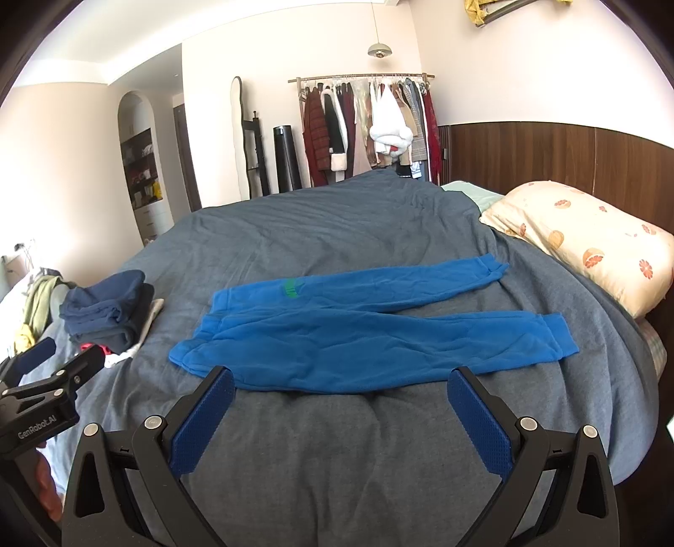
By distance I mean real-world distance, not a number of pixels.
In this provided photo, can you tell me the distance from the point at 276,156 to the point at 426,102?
1231mm

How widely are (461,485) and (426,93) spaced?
205.3 centimetres

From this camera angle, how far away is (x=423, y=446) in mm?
226

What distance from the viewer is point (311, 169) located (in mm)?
1704

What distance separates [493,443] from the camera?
62 millimetres

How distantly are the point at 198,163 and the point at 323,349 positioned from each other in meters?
2.307

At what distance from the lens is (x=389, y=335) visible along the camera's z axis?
37.9 centimetres

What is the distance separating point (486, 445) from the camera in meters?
0.066

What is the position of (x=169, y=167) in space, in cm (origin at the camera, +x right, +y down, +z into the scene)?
(-243.3, -175.7, 281.4)

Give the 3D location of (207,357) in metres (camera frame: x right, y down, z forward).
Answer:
(-0.209, 0.107, 0.363)

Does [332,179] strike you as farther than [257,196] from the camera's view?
No

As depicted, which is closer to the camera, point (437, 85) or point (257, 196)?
point (437, 85)

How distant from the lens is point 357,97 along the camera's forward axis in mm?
1389

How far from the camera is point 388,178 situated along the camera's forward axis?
1.523 m

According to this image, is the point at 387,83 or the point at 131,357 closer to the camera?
the point at 131,357

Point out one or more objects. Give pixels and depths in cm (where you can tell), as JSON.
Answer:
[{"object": "grey-blue duvet", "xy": [337, 219], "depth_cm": 99.6}, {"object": "pillow", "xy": [590, 249]}]

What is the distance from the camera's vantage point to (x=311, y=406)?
29.7 centimetres

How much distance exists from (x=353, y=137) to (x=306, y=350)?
63.31 inches
